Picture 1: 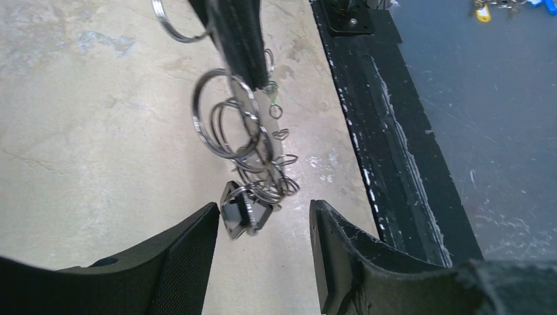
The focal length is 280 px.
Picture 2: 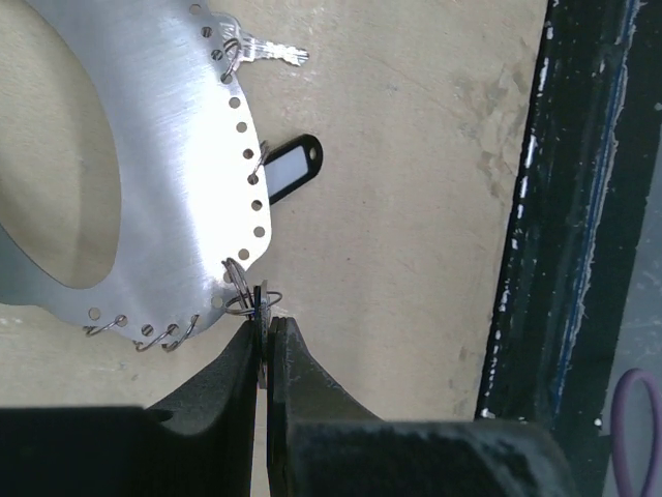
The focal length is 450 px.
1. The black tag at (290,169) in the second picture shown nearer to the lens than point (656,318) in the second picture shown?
Yes.
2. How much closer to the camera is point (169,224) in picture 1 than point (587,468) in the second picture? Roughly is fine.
3 in.
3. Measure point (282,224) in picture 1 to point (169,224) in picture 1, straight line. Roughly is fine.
About 4 in.
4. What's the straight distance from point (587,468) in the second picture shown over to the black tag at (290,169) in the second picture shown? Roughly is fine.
About 12 in.
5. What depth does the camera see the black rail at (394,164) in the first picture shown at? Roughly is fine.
About 13 in.
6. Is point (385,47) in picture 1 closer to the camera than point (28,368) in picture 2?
No.
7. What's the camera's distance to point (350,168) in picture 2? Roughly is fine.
About 9 in.
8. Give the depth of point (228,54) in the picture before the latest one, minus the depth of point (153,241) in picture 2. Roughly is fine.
-4 in.
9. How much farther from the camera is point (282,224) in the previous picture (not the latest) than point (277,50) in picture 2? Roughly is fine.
3 in.
